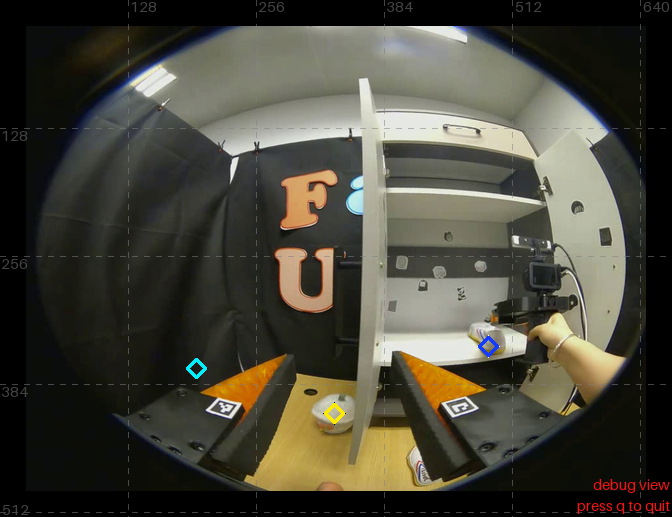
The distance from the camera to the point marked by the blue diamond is 0.33 m.
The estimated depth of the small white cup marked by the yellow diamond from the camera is 0.35 m.
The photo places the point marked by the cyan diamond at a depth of 0.57 m.
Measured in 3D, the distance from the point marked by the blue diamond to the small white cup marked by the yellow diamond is 0.40 m.
